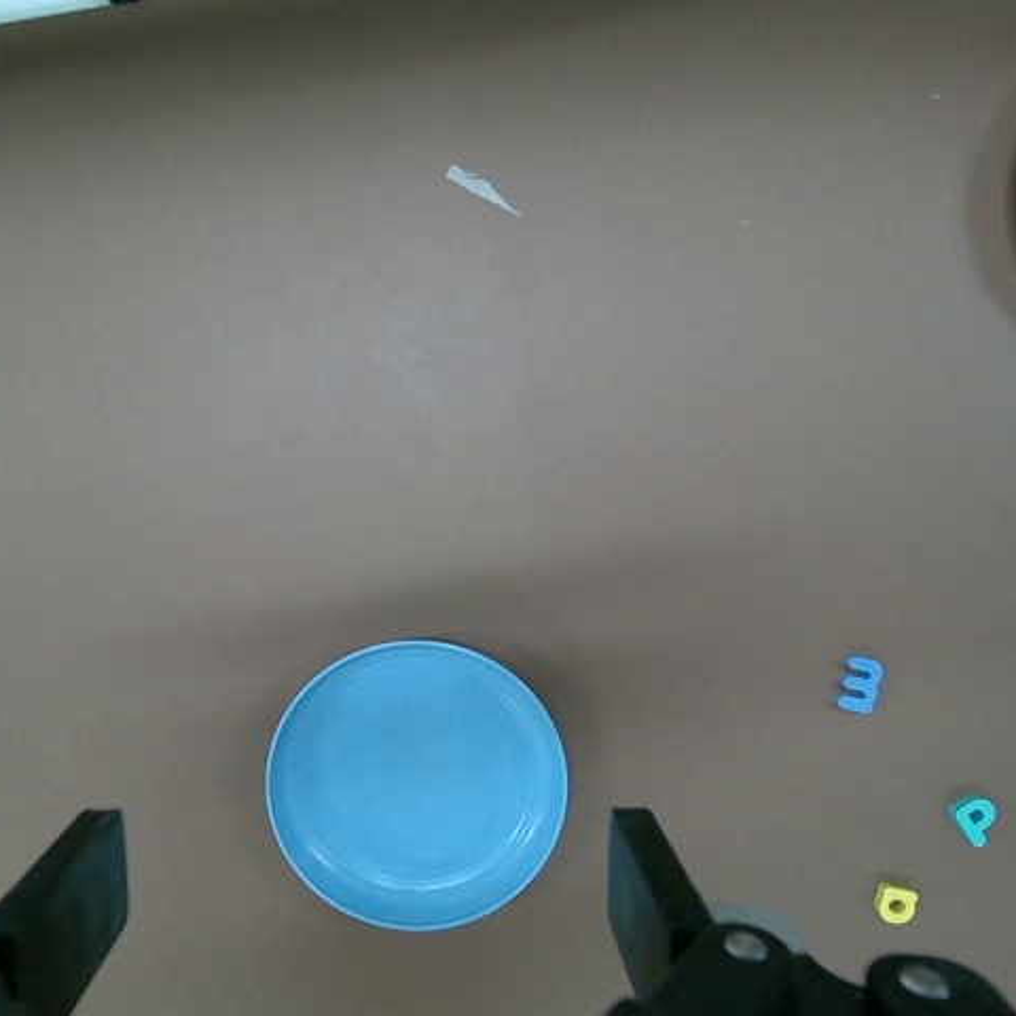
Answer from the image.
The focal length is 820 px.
The blue plate is roughly 197 millimeters across.
Seen from the camera, the blue plate lies at a depth of 553 millimeters.
